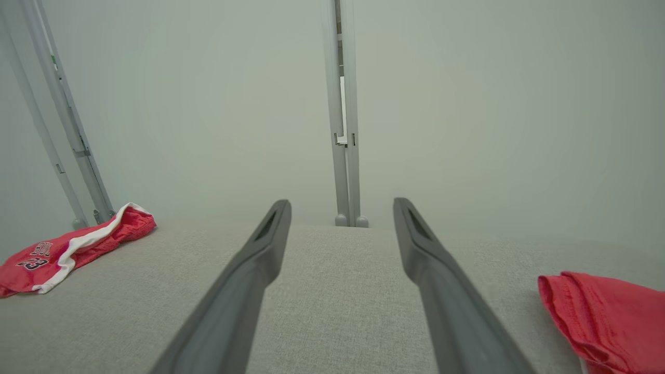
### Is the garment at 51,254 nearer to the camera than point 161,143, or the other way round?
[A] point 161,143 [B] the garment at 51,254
B

